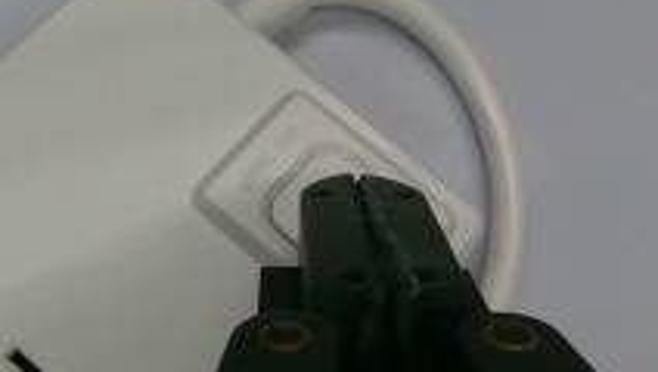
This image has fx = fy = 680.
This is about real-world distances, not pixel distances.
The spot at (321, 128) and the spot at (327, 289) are 1.8 in apart.
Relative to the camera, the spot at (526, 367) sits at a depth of 2.7 in.
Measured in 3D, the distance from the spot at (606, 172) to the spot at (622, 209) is 0.4 in.
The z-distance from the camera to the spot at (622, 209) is 5.9 in.
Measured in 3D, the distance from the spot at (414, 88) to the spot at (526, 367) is 3.7 in.
